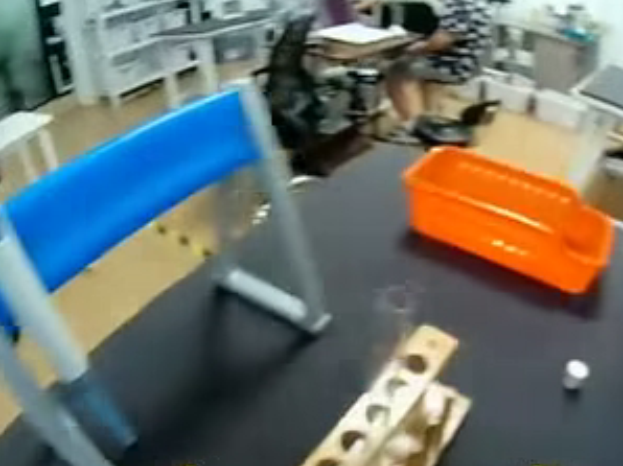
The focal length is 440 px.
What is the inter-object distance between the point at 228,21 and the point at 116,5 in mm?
1796

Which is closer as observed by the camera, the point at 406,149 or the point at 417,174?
the point at 417,174

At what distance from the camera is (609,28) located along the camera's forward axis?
3.627m

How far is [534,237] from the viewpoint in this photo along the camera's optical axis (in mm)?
516

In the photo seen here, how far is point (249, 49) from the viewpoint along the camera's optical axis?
5.086 metres

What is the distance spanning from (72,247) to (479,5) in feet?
8.168

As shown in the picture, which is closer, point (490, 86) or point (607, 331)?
point (607, 331)

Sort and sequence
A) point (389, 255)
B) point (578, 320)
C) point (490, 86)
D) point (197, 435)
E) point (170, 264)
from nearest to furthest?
point (197, 435)
point (578, 320)
point (389, 255)
point (170, 264)
point (490, 86)

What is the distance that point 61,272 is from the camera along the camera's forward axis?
27.0 cm

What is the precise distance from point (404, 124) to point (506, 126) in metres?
0.994

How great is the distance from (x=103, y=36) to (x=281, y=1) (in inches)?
85.15

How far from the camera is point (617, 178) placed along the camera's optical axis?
6.361 feet

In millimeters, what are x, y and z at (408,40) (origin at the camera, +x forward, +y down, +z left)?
(2182, -1046, -482)

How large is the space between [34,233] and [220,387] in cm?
26.1

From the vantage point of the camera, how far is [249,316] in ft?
1.702

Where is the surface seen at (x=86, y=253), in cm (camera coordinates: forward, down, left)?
(28.4, 0.8, 15.8)

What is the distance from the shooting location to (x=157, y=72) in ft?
14.485

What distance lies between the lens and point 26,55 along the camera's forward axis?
4.389 meters

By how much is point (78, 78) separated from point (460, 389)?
5026mm

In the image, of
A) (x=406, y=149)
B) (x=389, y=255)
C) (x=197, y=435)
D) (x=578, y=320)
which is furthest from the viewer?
(x=406, y=149)

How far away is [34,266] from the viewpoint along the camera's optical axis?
0.254 m

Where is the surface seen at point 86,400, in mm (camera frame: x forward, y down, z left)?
(266, 108, 160)

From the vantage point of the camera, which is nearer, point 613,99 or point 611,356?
point 611,356
